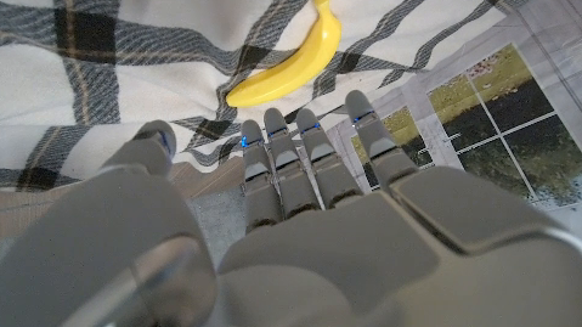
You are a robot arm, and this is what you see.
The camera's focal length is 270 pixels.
Depth to the banana at (x=306, y=62), please. 0.309 m
Which one is more distant from the lens: the spot at (x=478, y=123) or the spot at (x=225, y=248)? the spot at (x=225, y=248)
Work out how far the spot at (x=7, y=33) is from the camera's viewpoint. 0.156 m
Give the depth of the spot at (x=559, y=203) relative to the camera. 0.463 m
Seen from the camera, which is farther off, the spot at (x=22, y=161) or the spot at (x=502, y=35)? the spot at (x=502, y=35)
Say whether the spot at (x=227, y=120) is located less than 0.17 m from the camera that shot this. no
Measure how far the banana at (x=306, y=62) and the spot at (x=502, y=35) are from each other. 0.403 m
